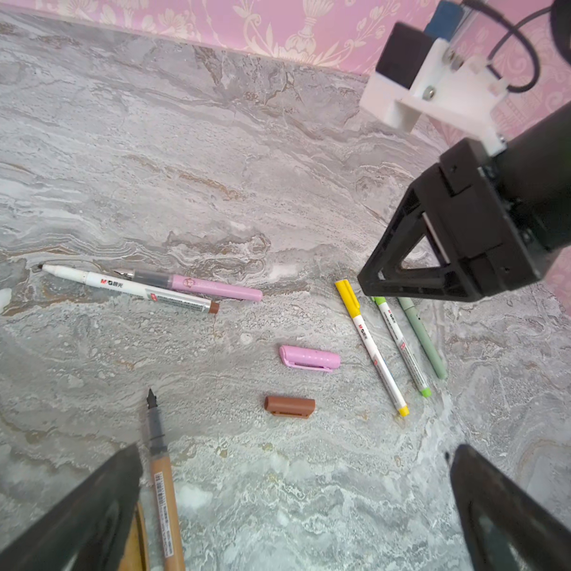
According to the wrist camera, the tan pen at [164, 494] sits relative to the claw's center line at four inches down.
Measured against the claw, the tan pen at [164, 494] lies left.
